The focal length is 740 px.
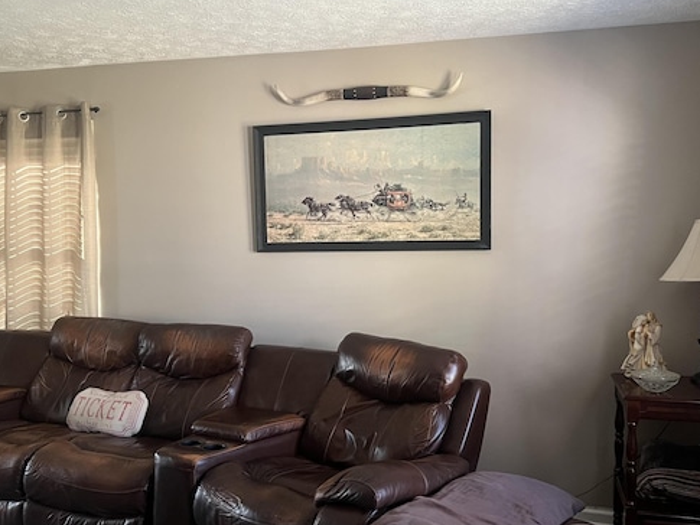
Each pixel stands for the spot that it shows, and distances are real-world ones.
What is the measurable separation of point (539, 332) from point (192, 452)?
1784mm

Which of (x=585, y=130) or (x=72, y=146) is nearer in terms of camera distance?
(x=585, y=130)

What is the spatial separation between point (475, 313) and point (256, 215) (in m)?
1.34

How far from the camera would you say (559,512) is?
8.37ft

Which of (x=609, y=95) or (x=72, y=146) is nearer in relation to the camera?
(x=609, y=95)

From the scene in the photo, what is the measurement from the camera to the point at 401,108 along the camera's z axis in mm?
3892

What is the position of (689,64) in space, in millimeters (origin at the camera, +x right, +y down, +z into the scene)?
(1592, -931, 3476)

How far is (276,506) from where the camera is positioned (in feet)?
8.68

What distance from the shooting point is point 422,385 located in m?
3.09

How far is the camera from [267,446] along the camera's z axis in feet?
10.7

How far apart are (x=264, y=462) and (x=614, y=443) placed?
67.5 inches

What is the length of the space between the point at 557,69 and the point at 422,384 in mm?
1719

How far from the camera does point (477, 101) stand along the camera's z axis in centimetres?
377

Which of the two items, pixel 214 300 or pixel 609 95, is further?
pixel 214 300

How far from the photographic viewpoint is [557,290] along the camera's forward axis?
367 cm

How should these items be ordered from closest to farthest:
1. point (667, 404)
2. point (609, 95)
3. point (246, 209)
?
1. point (667, 404)
2. point (609, 95)
3. point (246, 209)

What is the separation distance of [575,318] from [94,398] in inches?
97.5

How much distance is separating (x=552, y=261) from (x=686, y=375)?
824 mm

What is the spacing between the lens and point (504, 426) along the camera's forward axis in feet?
12.3

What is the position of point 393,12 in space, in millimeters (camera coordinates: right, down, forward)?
(194, -1117, 3340)

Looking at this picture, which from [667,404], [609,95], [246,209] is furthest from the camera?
[246,209]

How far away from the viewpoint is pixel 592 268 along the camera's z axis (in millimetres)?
3620

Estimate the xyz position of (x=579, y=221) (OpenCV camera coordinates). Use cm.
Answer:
(113, -20, 363)
